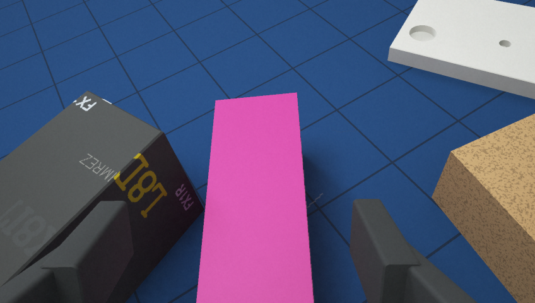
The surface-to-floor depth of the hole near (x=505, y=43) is 0.2in.
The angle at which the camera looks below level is 53 deg.
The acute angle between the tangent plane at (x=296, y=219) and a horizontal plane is 0 deg.
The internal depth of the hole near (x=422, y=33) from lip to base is 0.2in.
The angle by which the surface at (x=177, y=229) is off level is 90 deg.
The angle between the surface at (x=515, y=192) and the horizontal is 0 deg.
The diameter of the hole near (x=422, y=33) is 0.7in.
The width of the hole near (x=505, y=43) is 0.3in.
